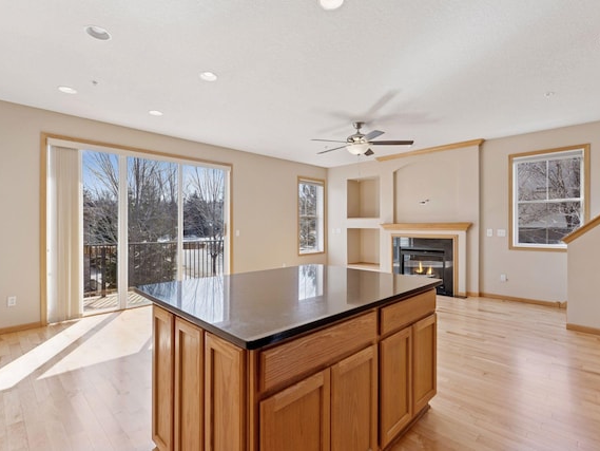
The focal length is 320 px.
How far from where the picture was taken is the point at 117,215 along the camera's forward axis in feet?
15.2

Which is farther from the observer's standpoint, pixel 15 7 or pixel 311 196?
pixel 311 196

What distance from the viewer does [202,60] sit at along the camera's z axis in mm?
2787

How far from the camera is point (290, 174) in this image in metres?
7.06

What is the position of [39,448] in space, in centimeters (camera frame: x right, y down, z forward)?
(-149, 127, 181)

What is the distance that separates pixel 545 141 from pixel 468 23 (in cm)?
367

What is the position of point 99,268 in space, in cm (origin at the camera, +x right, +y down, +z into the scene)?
(-285, 61, 450)

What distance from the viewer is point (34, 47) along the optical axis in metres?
2.57

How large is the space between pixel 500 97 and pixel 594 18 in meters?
1.39

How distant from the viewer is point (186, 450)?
143 cm

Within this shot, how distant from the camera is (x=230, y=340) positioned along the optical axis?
111 cm

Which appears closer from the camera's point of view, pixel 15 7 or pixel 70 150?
pixel 15 7

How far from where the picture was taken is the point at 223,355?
3.90 ft

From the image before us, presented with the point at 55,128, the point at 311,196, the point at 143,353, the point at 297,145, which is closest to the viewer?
the point at 143,353

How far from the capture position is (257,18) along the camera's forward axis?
87.8 inches

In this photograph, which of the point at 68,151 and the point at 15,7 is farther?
the point at 68,151

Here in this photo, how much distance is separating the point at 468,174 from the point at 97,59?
5.51 metres

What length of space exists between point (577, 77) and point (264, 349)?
3957 millimetres

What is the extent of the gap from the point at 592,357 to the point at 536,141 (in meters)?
3.34

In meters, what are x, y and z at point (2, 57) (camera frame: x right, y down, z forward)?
(-2.57, -1.45, 2.74)

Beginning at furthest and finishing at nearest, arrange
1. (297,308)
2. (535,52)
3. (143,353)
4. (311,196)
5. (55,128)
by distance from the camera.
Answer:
(311,196) > (55,128) > (143,353) > (535,52) > (297,308)

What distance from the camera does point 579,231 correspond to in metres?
3.79

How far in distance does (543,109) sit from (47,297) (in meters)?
6.66
